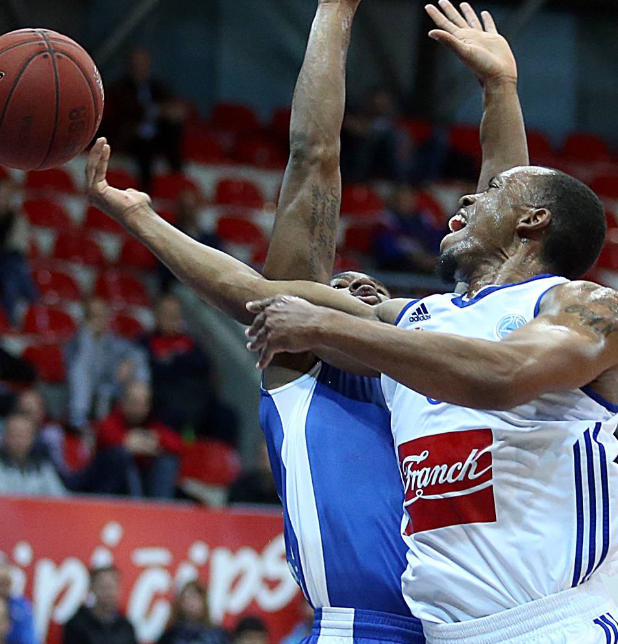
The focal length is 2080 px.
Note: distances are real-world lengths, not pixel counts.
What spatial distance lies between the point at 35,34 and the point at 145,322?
9.93 m

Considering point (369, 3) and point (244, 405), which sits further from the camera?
point (369, 3)

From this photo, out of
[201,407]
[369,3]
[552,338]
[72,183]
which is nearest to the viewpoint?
[552,338]

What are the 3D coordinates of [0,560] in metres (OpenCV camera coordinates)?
(-1.71, 1.32, 11.46)

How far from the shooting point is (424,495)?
473 centimetres

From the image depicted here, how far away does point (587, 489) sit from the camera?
4.64m

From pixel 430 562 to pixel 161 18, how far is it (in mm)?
16767

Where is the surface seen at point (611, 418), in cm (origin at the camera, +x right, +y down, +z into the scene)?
(70, 22, 475)

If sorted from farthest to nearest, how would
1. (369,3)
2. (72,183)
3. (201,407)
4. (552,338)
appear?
(369,3), (72,183), (201,407), (552,338)

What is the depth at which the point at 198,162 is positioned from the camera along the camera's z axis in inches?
730

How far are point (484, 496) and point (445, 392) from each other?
38 cm

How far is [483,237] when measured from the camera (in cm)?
491

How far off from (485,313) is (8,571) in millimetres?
6661

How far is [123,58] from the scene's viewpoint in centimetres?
2060

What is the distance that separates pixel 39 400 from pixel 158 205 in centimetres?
455

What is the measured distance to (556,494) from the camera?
15.2ft

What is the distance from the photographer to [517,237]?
16.0 ft

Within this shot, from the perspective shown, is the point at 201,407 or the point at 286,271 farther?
the point at 201,407

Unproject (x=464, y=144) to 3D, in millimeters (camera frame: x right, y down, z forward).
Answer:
(1489, -1694, 19935)

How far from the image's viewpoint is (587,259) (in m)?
4.92

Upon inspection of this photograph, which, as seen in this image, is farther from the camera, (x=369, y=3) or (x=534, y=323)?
(x=369, y=3)

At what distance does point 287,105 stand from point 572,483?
52.8 ft

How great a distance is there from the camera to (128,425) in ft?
44.1
